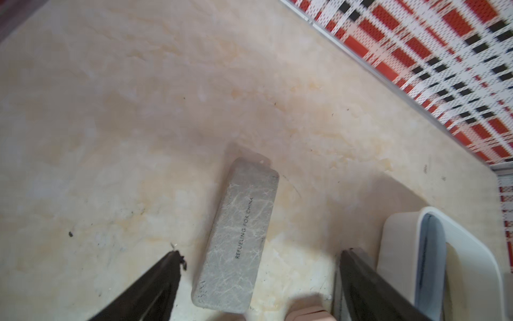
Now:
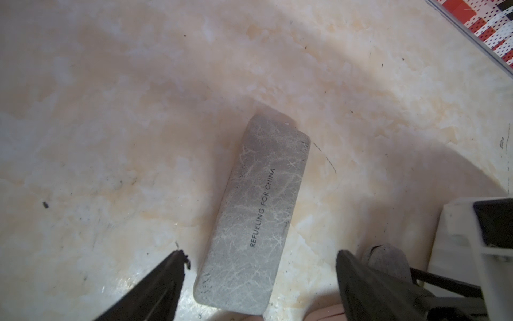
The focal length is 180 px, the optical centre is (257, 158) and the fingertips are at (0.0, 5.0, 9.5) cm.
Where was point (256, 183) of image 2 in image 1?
[240, 209]
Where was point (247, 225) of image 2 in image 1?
[233, 241]
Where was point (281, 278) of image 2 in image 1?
[260, 286]
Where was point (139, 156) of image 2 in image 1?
[147, 191]
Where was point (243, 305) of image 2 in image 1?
[231, 305]
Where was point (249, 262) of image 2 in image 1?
[235, 271]
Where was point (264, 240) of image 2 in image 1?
[246, 253]
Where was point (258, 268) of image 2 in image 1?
[241, 275]
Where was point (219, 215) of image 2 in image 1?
[211, 235]
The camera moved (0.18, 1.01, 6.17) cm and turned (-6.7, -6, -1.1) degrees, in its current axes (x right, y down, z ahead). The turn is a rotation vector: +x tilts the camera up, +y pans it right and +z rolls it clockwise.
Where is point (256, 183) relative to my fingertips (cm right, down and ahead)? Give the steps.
Match in image 1: (240, 209)
Lens distortion: small
With the camera's turn undone = (240, 209) rotated by (6.7, 6, 1.1) degrees = (258, 187)
Disparity in y = 187 - 183 = 4 px, too small to triangulate
Estimated depth ≈ 16.1 cm
Right of the camera = (x - centre x) · depth / focal length = (256 - 257) · 16.1 / 180 = -0.1 cm
Down from the camera = (y - centre y) · depth / focal length = (183 - 158) · 16.1 / 180 = 2.2 cm
From the fingertips = (right, down, depth) - fingertips = (-0.1, 2.2, 16.1) - (0.0, 5.0, 9.5) = (-0.1, -2.8, 6.6) cm
Would the fingertips close on that exact spot? no
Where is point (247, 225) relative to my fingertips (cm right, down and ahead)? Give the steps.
Match in image 1: (233, 241)
Lens distortion: small
With the camera's turn undone = (233, 241) rotated by (6.7, 6, 1.1) degrees = (251, 216)
Disparity in y = 216 - 225 = -9 px, too small to triangulate
Estimated depth ≈ 15.5 cm
Right of the camera ≈ -0.9 cm
Down from the camera ≈ 5.3 cm
From the fingertips = (right, down, depth) - fingertips = (-0.9, 5.3, 15.5) - (0.0, 5.0, 9.5) = (-0.9, 0.3, 6.0) cm
Would the fingertips close on that exact spot? no
